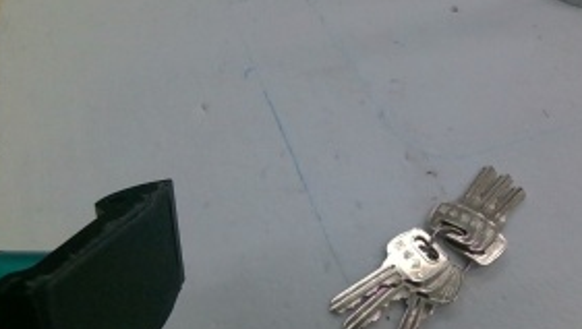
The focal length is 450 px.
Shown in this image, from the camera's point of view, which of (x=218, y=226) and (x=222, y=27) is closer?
(x=218, y=226)

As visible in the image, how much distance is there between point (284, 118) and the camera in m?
0.236

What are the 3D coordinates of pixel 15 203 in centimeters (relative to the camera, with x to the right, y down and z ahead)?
(-11.6, 1.7, 20.8)

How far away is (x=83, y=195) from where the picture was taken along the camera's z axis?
0.688ft

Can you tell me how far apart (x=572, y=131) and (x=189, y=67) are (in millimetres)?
215

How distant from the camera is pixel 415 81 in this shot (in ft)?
0.831

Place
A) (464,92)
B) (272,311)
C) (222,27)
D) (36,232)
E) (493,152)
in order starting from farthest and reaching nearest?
(222,27) > (464,92) > (493,152) > (36,232) > (272,311)

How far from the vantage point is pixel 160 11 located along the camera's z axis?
0.951 ft

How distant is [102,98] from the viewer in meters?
0.246

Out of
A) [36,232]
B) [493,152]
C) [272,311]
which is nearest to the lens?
[272,311]

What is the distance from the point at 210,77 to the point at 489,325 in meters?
0.187

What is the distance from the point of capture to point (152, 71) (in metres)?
0.258

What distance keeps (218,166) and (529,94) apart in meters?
0.179

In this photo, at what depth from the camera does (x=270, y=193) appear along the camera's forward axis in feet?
0.685

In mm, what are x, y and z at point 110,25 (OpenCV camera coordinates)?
(-104, -81, 281)

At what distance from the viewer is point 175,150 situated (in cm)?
22.5

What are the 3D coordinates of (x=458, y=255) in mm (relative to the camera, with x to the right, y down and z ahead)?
(73, 40, 187)

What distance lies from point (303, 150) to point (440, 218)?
74 millimetres

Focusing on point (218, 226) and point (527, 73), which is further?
point (527, 73)

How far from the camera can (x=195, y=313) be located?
0.177 m

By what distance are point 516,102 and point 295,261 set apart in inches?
6.20

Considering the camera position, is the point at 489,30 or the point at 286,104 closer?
the point at 286,104

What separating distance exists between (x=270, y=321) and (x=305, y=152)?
0.084m
